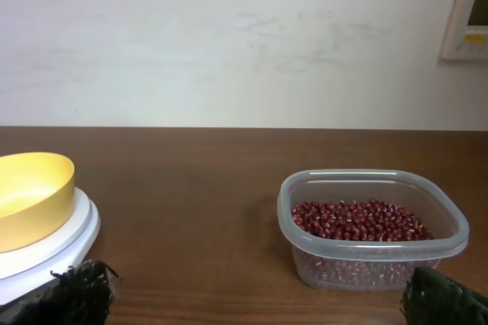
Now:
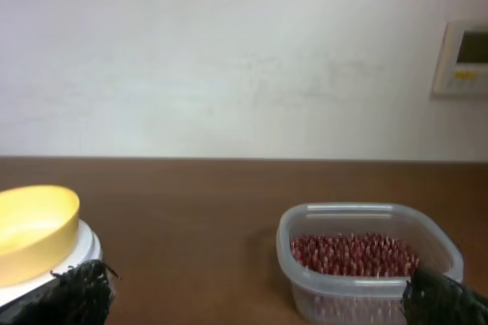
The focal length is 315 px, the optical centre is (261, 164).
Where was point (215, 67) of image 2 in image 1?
[214, 30]
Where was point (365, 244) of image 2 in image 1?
[368, 211]
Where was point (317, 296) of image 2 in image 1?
[319, 260]
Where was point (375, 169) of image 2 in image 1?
[378, 138]
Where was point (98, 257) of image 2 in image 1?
[96, 225]
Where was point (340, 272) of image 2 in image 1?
[342, 237]
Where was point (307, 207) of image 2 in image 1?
[309, 174]
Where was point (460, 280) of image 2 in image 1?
[465, 244]
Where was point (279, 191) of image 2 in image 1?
[280, 160]
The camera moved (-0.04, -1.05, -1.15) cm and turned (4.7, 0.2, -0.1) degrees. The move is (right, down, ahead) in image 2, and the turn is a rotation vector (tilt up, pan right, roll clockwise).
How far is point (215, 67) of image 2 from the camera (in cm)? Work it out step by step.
Match in image 1: (214, 30)
Lens distortion: small
Without the rotation = (214, 30) rotated by (-4.7, -0.2, 0.1) degrees = (215, 59)
Disparity in y = 59 - 67 = -8 px, too small to triangulate
Depth: about 56.8 cm
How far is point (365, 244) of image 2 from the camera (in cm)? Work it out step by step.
Match in image 1: (368, 211)
Lens distortion: small
Without the rotation = (368, 211) rotated by (-4.7, -0.2, 0.1) degrees = (368, 238)
Disparity in y = 238 - 244 = -6 px, too small to triangulate
Depth: about 33.6 cm
